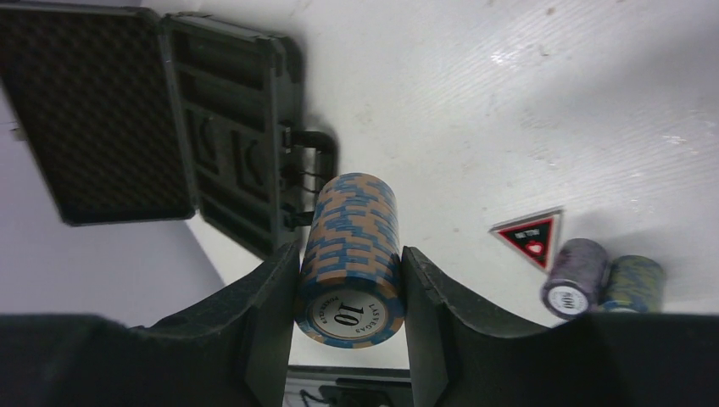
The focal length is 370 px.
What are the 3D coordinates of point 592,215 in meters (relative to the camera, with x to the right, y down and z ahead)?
(0.202, 0.011, 0.313)

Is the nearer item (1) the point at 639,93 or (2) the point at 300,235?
(1) the point at 639,93

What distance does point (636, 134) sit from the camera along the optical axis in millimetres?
271

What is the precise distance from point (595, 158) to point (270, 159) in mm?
339

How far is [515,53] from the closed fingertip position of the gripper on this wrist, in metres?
0.242

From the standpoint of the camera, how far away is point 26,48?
0.459 m

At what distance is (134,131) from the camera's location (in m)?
0.555

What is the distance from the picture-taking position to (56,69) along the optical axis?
48.1cm

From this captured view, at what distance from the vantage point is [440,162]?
380 millimetres

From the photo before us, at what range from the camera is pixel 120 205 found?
614 millimetres

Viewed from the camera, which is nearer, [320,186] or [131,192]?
[320,186]

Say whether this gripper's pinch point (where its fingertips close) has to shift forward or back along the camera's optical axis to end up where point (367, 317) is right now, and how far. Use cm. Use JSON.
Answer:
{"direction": "back", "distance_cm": 2.2}

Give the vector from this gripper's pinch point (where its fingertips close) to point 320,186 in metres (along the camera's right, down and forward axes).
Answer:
(-0.043, -0.040, 0.322)

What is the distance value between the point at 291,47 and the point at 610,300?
15.09 inches

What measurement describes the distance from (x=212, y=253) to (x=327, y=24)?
0.591m

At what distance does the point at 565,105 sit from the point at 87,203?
2.235 feet

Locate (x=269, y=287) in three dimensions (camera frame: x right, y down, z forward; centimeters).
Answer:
(-2.3, 2.2, 9.5)

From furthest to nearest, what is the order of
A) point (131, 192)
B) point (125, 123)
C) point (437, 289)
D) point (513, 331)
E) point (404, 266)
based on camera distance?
point (131, 192), point (125, 123), point (404, 266), point (437, 289), point (513, 331)

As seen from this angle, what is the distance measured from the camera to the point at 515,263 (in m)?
0.376

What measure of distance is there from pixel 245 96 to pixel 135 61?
189 mm

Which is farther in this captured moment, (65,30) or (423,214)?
(65,30)

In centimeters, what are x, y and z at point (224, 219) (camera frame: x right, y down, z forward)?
(-21.8, 2.7, 60.4)

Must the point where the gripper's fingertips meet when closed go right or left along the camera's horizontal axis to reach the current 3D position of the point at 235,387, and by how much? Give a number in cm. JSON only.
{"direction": "left", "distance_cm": 2.0}

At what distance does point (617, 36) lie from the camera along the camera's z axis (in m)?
0.254

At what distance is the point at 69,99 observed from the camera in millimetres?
504

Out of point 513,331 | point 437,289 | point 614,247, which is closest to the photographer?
point 513,331

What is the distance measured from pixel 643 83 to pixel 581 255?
138 millimetres
